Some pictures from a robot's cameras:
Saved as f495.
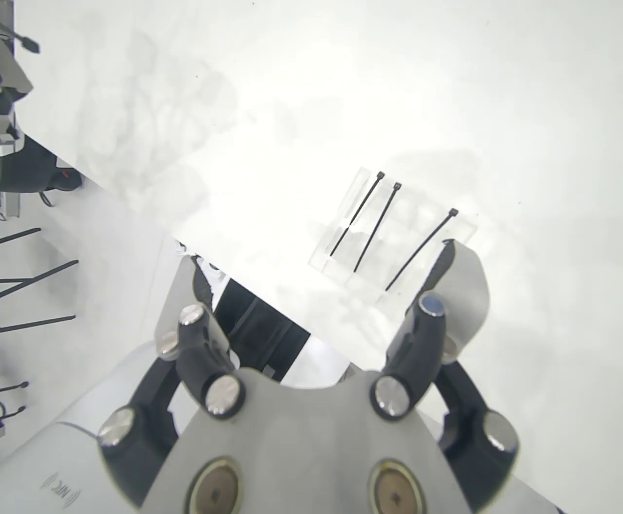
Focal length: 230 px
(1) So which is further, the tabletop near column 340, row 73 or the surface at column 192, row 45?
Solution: The surface at column 192, row 45
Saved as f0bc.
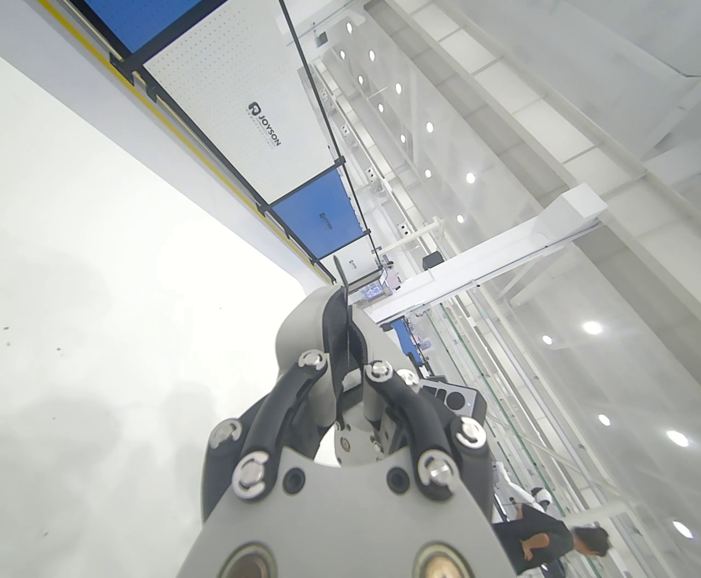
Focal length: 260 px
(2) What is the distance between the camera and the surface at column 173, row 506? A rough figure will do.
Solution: About 22 centimeters
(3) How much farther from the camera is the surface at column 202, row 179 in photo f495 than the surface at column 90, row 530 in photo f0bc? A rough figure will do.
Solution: 11 centimeters
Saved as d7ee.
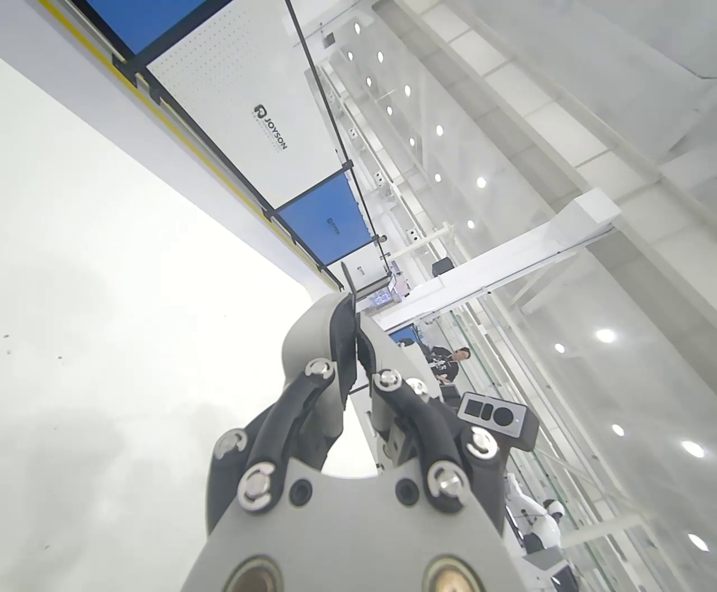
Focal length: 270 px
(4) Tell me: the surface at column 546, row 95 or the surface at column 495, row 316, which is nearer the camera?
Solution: The surface at column 546, row 95
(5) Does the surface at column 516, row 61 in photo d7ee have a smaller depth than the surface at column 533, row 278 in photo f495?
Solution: No
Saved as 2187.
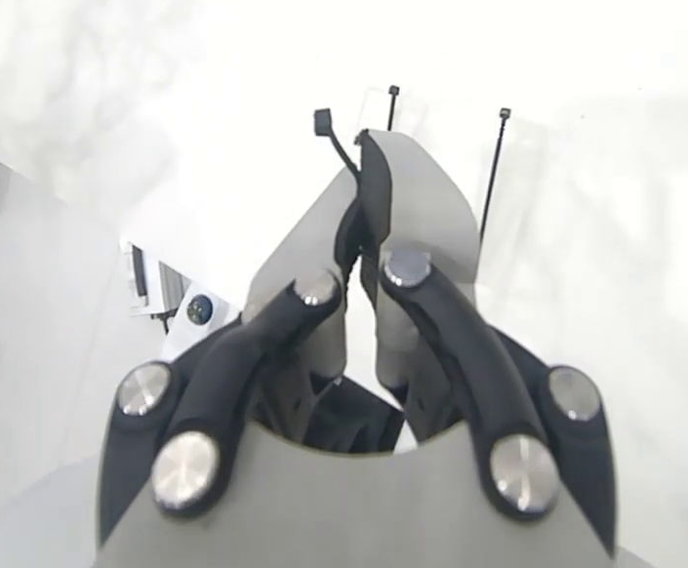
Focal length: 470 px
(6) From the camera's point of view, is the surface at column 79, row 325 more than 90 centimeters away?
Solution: Yes
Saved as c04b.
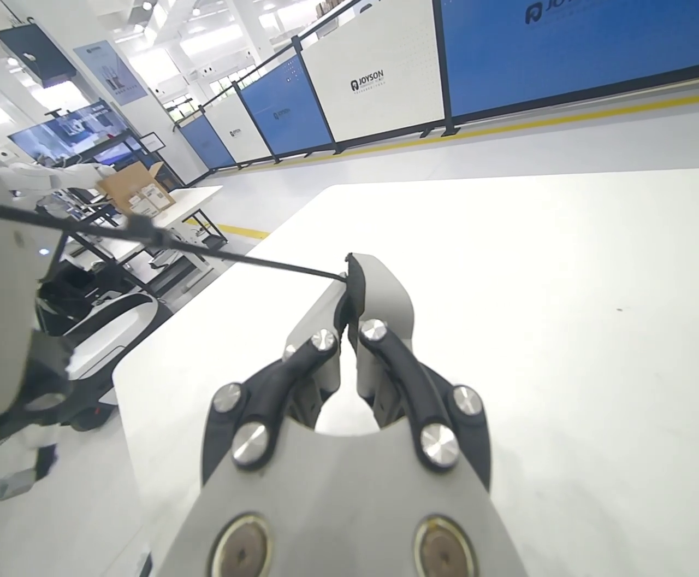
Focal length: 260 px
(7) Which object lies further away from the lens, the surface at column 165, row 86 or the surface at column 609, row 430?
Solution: The surface at column 165, row 86
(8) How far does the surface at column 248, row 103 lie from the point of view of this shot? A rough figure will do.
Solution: About 293 centimeters
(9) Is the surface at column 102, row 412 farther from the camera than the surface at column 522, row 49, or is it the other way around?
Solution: The surface at column 522, row 49
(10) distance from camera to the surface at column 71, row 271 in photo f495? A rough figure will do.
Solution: About 167 centimeters
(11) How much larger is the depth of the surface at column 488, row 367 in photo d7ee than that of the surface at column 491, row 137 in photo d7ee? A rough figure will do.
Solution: About 121 centimeters
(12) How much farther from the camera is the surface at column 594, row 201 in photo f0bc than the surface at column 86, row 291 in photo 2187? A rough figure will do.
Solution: 232 centimeters
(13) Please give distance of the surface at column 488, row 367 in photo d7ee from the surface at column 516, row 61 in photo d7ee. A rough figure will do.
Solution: About 690 centimeters
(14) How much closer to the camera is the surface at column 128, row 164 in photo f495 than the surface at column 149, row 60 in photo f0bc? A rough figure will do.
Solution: 121 centimeters
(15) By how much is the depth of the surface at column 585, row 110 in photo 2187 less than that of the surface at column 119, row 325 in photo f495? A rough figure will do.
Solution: 144 centimeters
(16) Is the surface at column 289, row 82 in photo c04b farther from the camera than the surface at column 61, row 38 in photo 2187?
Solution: Yes
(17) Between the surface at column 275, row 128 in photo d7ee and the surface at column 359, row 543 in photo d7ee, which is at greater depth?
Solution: The surface at column 275, row 128 in photo d7ee
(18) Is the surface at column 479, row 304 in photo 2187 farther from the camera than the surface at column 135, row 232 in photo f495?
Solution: No
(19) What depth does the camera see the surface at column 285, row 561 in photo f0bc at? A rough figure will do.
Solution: About 6 centimeters
